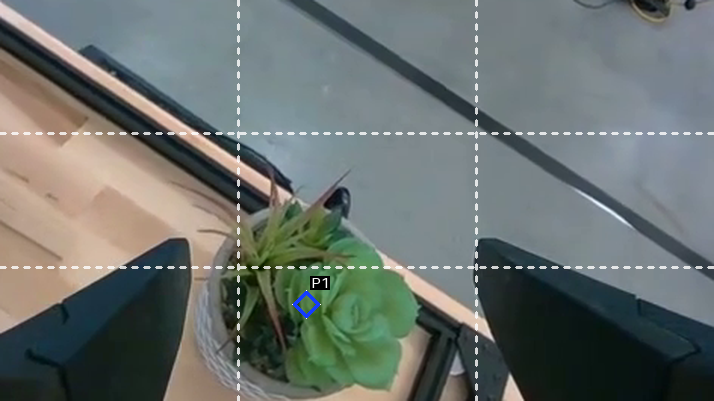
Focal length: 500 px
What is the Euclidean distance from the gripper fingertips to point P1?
0.20 metres
